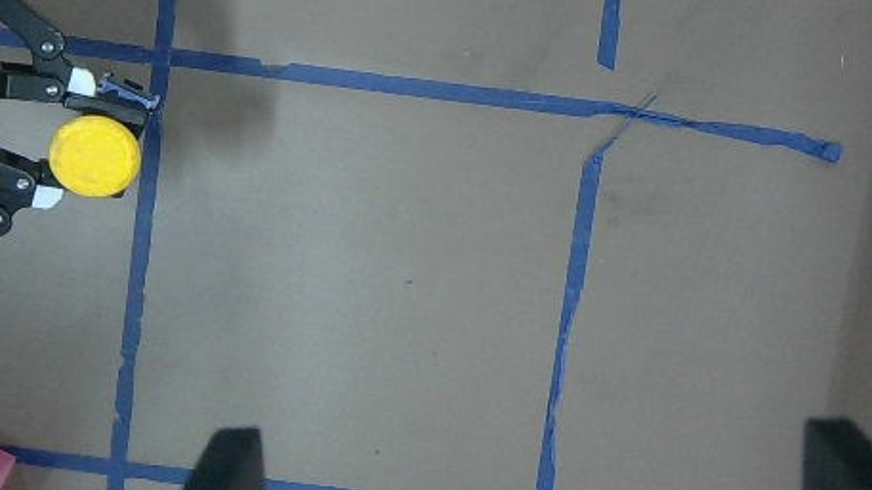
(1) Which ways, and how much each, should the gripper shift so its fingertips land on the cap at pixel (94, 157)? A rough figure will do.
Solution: left by 7 inches, up by 1 inch, forward by 9 inches
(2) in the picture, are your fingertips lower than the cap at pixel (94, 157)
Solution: yes
